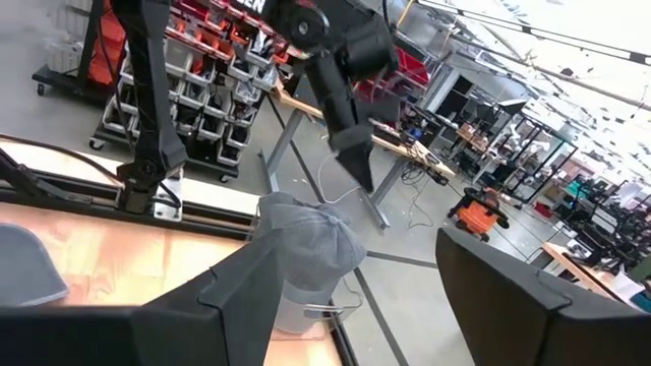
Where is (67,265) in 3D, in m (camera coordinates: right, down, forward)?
(-0.379, 0.118, 0.473)

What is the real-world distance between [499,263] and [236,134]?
2.393 m

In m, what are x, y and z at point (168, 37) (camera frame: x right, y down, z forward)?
(-0.925, -0.865, 1.896)

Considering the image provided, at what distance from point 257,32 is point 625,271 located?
9.222 ft

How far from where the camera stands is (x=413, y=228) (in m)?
3.548

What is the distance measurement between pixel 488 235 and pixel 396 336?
2.849m

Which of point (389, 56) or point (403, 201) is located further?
point (403, 201)

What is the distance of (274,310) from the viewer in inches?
3.59

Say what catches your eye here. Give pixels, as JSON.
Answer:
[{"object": "clear stand", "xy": [304, 311]}]

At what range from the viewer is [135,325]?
37mm

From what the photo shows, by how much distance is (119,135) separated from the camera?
203.2cm

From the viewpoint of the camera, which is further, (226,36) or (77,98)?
(77,98)

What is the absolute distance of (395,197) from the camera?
156.99 inches

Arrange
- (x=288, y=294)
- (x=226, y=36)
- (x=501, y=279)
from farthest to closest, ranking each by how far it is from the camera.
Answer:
(x=226, y=36) > (x=288, y=294) > (x=501, y=279)

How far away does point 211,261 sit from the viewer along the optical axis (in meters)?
0.618

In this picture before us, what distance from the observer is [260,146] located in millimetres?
3161

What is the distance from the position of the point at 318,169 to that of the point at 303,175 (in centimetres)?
34.1

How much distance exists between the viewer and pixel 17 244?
44.1cm
